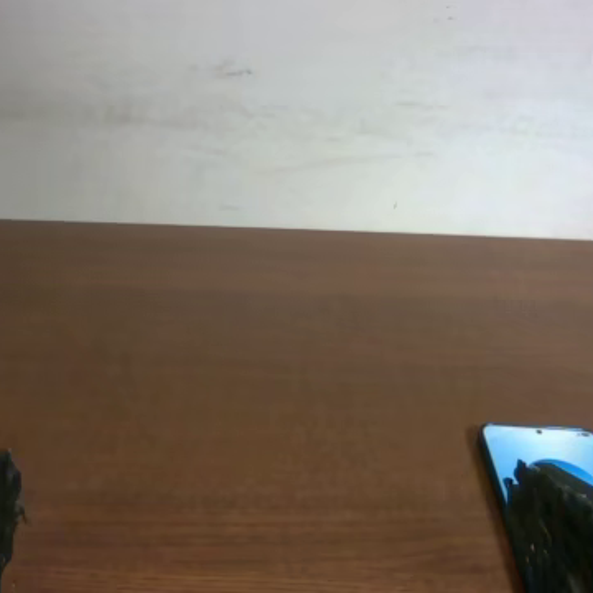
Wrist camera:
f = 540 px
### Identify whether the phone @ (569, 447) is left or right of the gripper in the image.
right

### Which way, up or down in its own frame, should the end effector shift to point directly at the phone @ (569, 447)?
down

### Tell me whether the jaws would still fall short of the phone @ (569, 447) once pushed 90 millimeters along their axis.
yes

